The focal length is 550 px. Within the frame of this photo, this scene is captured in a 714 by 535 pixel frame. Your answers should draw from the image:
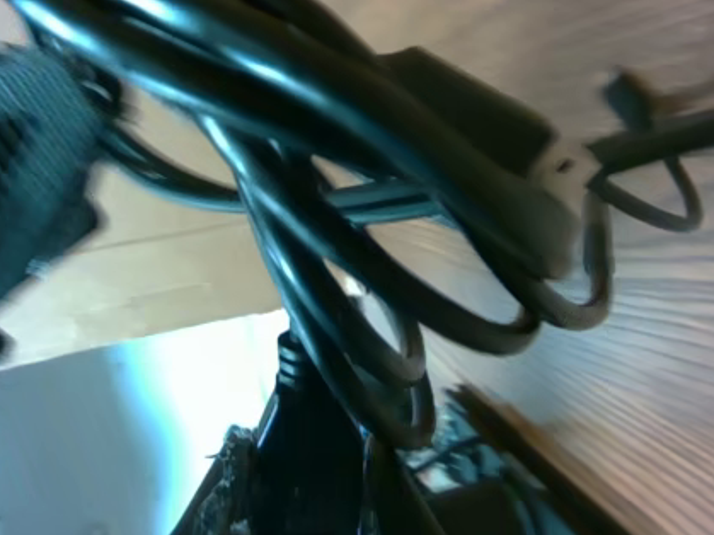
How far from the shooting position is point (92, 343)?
0.808m

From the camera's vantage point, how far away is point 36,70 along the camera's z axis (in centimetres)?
10.6

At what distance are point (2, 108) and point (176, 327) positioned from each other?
764mm

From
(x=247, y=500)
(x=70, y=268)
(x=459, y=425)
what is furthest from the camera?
(x=70, y=268)

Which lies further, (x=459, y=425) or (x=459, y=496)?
(x=459, y=425)

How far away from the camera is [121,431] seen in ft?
9.999

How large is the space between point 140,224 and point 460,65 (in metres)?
0.585

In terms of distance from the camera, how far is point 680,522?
263 millimetres

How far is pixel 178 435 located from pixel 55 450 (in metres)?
0.657

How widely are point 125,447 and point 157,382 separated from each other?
0.411m

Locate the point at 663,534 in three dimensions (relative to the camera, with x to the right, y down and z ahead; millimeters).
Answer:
(149, 130, 277)

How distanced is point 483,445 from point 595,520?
4.03 inches

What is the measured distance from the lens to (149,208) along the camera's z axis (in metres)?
0.803

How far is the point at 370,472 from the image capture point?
7.8 centimetres

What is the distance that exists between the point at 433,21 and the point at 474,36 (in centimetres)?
6.2

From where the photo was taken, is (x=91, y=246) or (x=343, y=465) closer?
(x=343, y=465)

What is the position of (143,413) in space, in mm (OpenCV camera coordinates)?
(-1203, 822, 3069)

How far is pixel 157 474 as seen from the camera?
3133mm

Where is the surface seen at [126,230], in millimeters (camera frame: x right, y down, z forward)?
(-340, -54, 799)

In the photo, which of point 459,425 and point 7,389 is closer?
point 459,425

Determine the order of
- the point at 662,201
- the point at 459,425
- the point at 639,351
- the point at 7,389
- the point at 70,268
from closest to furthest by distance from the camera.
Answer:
the point at 662,201
the point at 639,351
the point at 459,425
the point at 70,268
the point at 7,389

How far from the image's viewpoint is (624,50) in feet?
0.756

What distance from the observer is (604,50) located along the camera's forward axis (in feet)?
0.794
